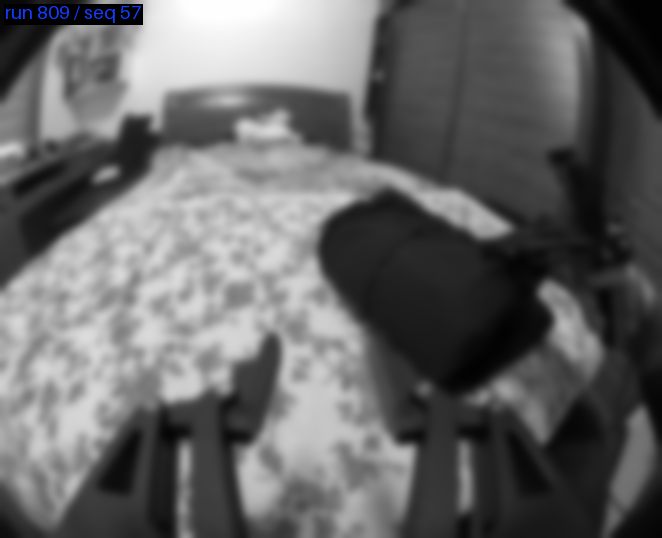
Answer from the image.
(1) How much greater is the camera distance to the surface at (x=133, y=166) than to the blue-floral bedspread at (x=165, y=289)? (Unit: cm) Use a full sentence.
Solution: In this image, the surface at (x=133, y=166) is behind the blue-floral bedspread at (x=165, y=289) by roughly 63.9cm.
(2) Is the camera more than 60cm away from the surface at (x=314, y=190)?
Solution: yes
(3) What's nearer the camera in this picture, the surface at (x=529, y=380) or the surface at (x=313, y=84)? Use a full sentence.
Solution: Comparing the surface at (x=529, y=380) with the surface at (x=313, y=84), the nearer to the camera is the surface at (x=529, y=380).
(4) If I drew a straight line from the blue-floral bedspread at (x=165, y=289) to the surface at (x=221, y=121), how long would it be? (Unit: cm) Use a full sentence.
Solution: The estimated distance from the surface at (x=221, y=121) to the blue-floral bedspread at (x=165, y=289) is 162.2cm.
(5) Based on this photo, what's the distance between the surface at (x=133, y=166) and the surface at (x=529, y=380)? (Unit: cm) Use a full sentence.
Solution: The straight-line distance between the surface at (x=133, y=166) and the surface at (x=529, y=380) is 158.8cm.
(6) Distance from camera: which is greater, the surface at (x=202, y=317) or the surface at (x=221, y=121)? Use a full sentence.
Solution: Measured from the camera, the farther of the surface at (x=202, y=317) and the surface at (x=221, y=121) is the surface at (x=221, y=121).
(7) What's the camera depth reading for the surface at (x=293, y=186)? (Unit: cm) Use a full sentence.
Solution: The camera sees the surface at (x=293, y=186) at a depth of 81.5cm.
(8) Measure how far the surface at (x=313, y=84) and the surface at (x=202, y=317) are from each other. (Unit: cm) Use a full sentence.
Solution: The estimated distance from the surface at (x=202, y=317) to the surface at (x=313, y=84) is 196.7cm.
